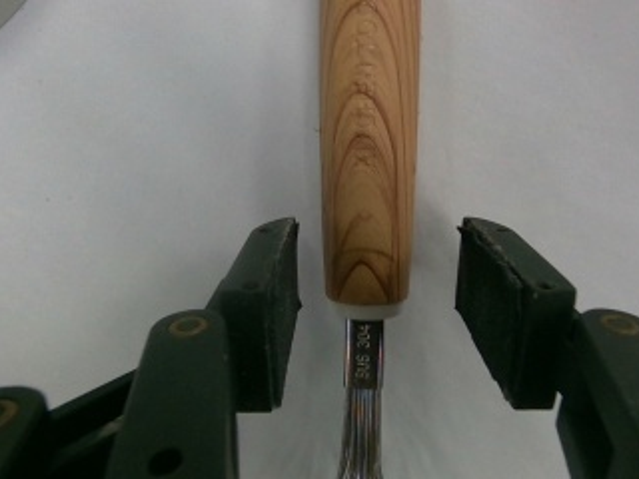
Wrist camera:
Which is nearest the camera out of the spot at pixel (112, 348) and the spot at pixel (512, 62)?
spot at pixel (512, 62)

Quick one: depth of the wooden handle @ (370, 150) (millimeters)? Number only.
95

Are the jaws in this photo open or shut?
The jaws are open, with a gap on both sides of the item between them.

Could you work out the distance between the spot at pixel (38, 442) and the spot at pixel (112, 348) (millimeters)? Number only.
86

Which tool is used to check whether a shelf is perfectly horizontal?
A spirit level

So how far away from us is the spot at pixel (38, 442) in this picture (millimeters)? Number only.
54

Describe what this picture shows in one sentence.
A dark two-jawed gripper is spread around a utensil with a wood-grain handle and a metal shaft, lying on a pale surface.

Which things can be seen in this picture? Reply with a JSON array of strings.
["wood-grain handle with a metal shaft", "dark gripper jaws", "pale surface", "grey rounded object at the top-left corner"]

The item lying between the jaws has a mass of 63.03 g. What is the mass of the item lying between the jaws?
63.03 g

